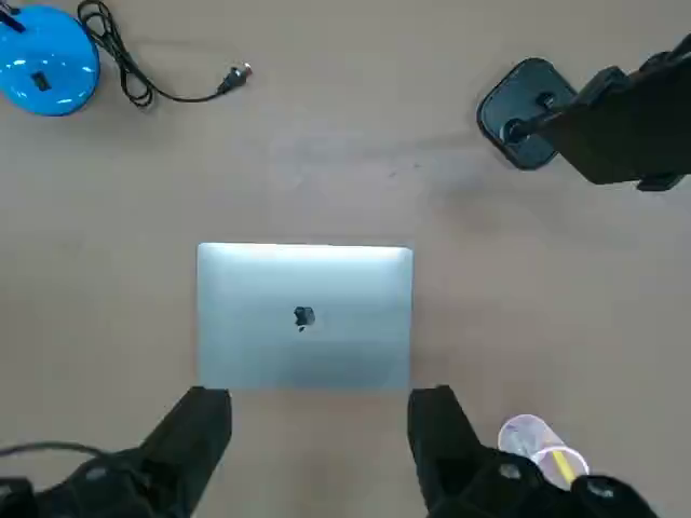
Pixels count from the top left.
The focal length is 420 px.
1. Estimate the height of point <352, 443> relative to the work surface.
Approximately 0.0in
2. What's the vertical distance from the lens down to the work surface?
Approximately 23.5in
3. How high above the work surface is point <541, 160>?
Approximately 0.7in
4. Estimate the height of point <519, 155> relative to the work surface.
Approximately 0.6in
